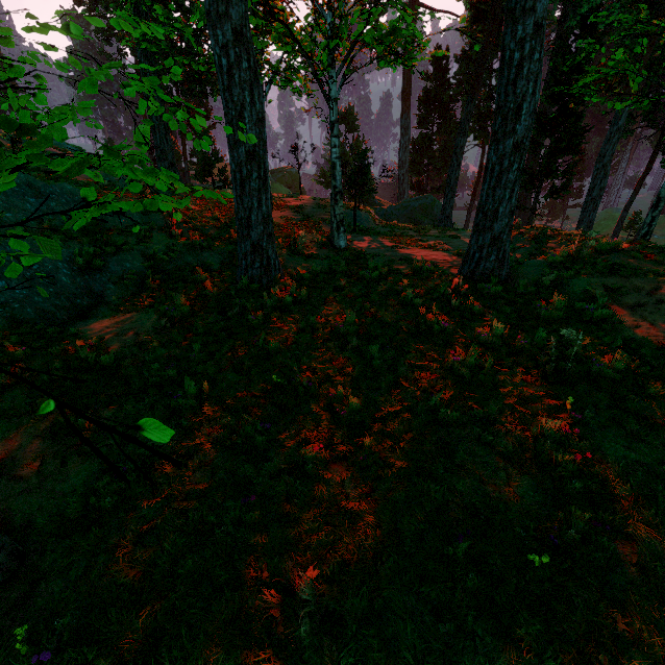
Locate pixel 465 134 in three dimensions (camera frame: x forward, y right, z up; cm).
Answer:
(2052, 818, 1214)

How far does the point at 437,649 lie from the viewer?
248 cm

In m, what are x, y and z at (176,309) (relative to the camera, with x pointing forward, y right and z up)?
(7.56, -3.53, 0.53)

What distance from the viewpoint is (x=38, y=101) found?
2.24 meters

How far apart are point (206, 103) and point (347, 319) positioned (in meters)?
73.5

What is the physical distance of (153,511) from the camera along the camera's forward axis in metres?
3.57

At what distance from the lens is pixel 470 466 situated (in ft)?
13.2

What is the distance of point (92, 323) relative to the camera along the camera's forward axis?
7.56 metres

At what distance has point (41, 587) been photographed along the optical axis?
2.95 meters

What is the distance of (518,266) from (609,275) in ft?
7.45

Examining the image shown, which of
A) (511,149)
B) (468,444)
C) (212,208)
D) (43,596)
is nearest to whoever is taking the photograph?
(43,596)

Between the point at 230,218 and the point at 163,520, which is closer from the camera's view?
the point at 163,520

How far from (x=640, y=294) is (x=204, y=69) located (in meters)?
19.4

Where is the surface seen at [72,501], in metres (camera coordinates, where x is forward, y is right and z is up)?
(3.68, -2.87, -1.87)

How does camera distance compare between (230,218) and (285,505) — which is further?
(230,218)

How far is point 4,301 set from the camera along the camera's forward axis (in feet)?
22.3

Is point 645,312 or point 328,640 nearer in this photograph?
point 328,640

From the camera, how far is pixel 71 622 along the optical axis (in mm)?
2726

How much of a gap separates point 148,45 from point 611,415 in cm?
2023

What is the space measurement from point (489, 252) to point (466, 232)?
36.6 feet

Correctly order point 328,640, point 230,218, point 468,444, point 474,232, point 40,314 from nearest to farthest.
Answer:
point 328,640 → point 468,444 → point 40,314 → point 474,232 → point 230,218

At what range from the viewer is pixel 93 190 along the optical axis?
2.00 metres

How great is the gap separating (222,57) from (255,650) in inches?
366
